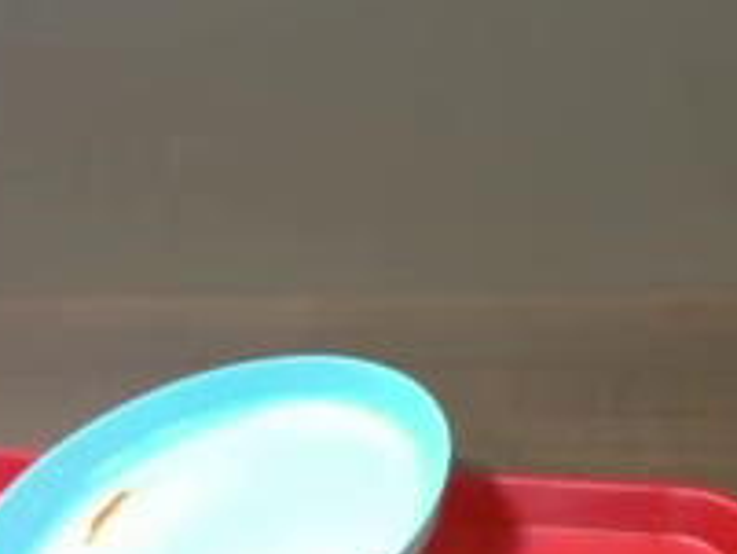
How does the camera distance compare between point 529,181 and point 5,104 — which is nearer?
point 529,181

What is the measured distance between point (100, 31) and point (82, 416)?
0.723 ft

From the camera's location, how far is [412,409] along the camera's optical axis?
47.6 centimetres

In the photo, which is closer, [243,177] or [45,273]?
[243,177]

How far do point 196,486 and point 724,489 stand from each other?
21.5cm

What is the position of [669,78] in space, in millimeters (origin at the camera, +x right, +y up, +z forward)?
(147, 98, 571)

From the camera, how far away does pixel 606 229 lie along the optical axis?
0.620 metres

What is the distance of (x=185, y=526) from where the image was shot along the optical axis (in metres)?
0.487

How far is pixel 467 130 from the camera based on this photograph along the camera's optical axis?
634 mm

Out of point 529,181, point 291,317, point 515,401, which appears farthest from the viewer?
point 291,317

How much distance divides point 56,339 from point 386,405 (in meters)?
0.306

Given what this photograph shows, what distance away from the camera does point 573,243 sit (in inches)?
24.91

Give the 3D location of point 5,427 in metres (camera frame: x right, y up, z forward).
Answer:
(-0.175, -0.076, 0.644)

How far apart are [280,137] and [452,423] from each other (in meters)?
0.224

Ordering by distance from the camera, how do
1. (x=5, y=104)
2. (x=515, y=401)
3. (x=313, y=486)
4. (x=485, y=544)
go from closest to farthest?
(x=485, y=544) < (x=313, y=486) < (x=515, y=401) < (x=5, y=104)

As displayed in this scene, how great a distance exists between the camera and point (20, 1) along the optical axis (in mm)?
730

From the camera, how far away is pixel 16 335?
0.761 meters

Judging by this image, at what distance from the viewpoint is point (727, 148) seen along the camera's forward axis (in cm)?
57.1

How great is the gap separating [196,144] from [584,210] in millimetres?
232

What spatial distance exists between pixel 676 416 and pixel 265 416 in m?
0.176

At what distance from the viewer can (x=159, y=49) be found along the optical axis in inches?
27.55

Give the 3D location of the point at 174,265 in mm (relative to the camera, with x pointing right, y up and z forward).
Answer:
(-112, 6, 763)

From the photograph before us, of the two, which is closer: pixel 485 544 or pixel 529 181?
pixel 485 544
